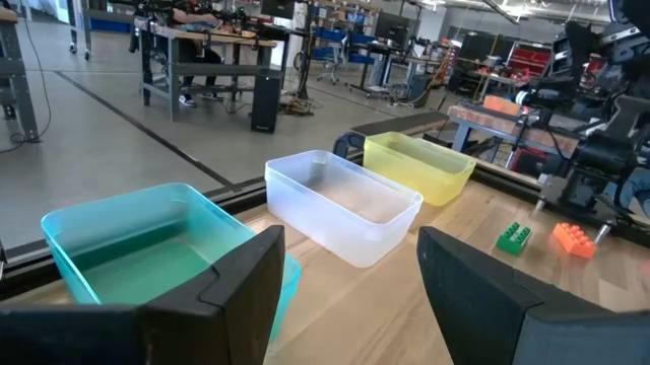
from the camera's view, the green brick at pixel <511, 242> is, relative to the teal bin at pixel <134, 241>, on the right.
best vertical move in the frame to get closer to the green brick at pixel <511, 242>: down
